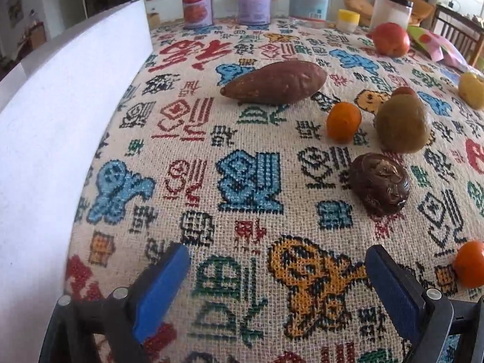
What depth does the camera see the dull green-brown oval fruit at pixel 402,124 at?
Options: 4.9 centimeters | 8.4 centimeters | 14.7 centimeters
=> 14.7 centimeters
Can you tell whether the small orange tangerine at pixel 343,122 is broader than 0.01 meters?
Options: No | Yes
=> Yes
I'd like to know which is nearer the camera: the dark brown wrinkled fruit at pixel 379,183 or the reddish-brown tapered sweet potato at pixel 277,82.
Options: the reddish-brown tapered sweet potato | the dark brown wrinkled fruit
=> the dark brown wrinkled fruit
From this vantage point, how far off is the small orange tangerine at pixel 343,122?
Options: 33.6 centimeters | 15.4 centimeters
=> 15.4 centimeters
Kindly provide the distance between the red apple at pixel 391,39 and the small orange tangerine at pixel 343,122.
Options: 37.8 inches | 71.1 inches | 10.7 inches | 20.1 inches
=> 10.7 inches
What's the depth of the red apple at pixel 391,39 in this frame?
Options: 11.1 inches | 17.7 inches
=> 11.1 inches
